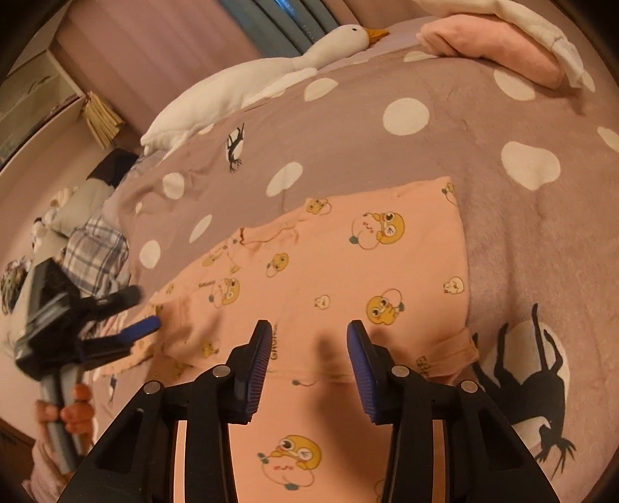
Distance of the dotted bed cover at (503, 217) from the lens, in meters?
Roughly 0.129 meters.
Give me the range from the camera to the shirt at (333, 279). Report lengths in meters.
Roughly 0.175 meters.
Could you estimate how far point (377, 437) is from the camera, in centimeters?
Roughly 9.6 centimeters.
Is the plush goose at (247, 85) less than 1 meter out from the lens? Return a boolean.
True
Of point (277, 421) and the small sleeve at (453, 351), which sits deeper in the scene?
Point (277, 421).
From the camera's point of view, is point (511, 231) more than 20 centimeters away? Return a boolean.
False
